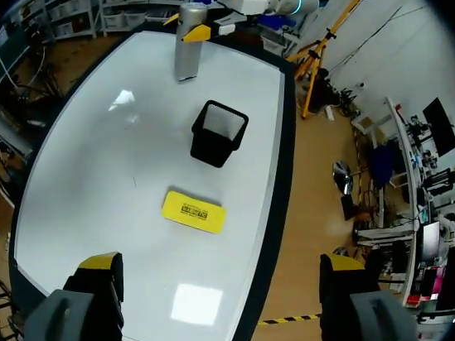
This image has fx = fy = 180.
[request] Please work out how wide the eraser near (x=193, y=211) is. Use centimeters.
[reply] Maybe 4.9 cm.
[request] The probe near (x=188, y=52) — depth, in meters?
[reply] Approximately 0.266 m.
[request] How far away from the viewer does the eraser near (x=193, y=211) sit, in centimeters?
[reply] I'd estimate 29.5 cm.
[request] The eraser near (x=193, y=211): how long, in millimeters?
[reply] I'd put the eraser near (x=193, y=211) at 111 mm.
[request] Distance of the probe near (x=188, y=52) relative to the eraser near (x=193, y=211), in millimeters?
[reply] ~302 mm
